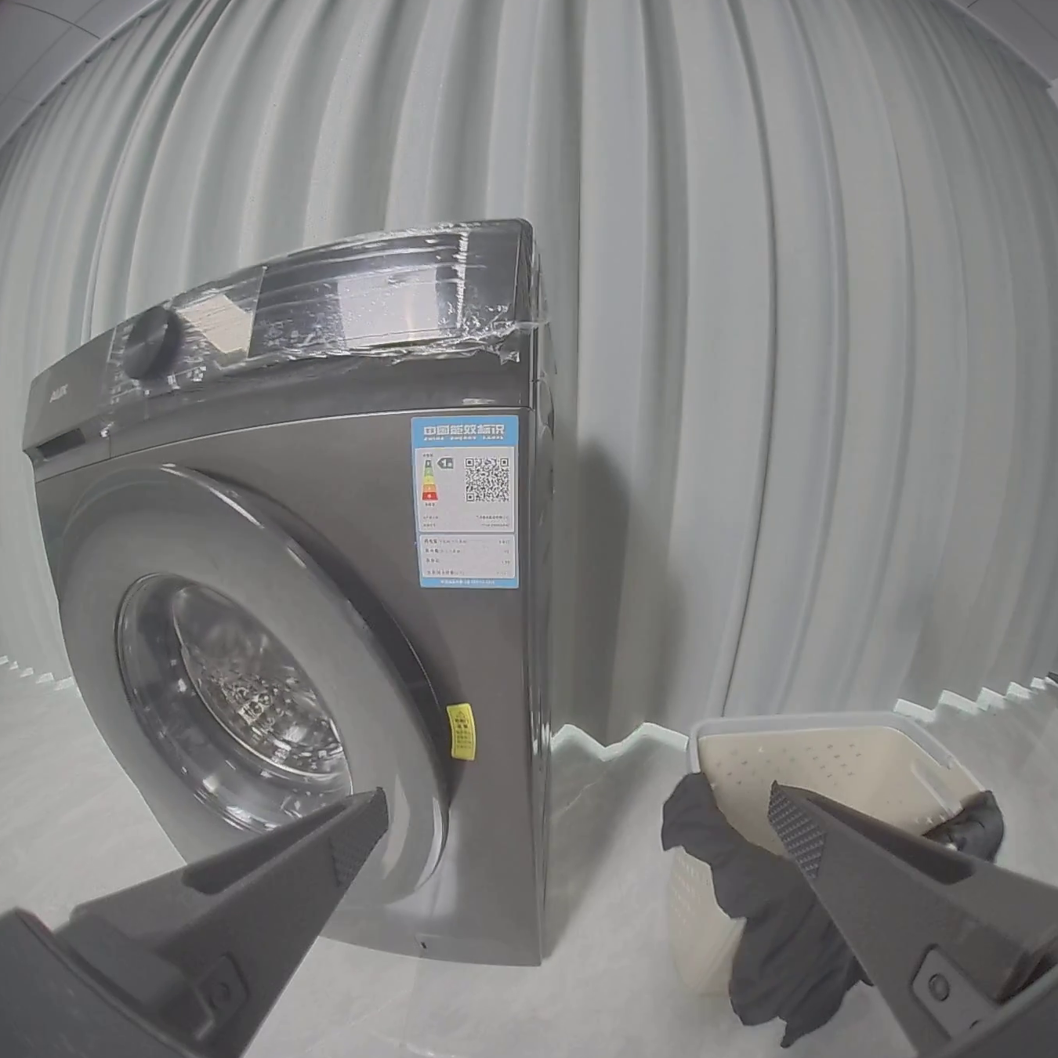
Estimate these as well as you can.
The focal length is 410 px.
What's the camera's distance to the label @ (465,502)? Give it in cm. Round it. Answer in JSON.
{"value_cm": 25}
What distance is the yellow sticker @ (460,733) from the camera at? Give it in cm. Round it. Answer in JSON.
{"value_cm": 31}
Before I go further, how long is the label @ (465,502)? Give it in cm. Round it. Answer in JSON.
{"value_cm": 11}
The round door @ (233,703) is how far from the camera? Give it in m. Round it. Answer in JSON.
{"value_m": 0.41}
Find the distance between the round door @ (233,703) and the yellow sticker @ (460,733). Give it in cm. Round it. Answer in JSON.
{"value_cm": 34}
